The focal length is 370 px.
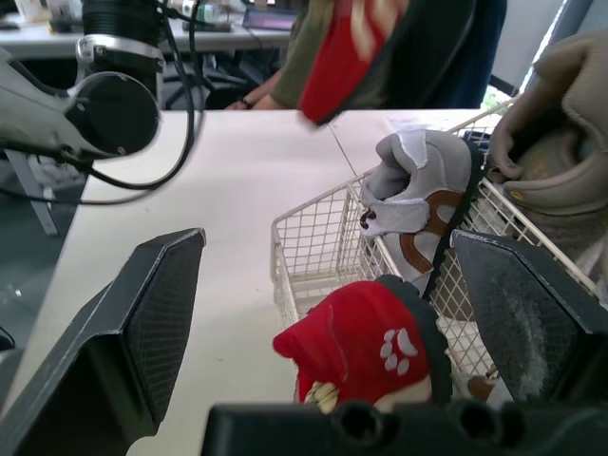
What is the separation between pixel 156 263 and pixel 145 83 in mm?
266

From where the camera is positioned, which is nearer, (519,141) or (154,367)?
(154,367)

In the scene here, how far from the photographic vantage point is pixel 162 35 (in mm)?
298

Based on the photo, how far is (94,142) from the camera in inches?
10.85

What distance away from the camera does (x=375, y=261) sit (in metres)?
0.30

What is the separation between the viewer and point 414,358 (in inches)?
6.67

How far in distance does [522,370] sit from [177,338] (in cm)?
7.0

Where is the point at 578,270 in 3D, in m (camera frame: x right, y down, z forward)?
(0.145, 0.022, 0.194)

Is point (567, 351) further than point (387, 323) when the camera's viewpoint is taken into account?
No

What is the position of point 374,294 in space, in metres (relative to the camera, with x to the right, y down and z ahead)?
(0.034, 0.032, 0.181)

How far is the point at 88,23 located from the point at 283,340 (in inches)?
10.76

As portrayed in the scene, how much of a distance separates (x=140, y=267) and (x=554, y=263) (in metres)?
0.08

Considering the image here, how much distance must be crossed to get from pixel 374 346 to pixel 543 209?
14.2 centimetres

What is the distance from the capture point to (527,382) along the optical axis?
0.07 meters

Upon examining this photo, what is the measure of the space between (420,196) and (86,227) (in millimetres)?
388

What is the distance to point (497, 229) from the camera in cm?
26.0

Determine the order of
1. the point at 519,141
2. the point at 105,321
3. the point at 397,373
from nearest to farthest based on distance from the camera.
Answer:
1. the point at 105,321
2. the point at 397,373
3. the point at 519,141

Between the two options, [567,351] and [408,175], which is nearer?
[567,351]

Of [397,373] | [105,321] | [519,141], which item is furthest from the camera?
[519,141]

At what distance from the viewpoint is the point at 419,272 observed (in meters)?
0.28

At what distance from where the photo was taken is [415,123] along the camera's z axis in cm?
69.2

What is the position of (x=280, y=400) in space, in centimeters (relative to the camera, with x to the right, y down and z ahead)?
(-2.0, 14.0, 30.2)

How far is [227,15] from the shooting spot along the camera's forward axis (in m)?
1.20
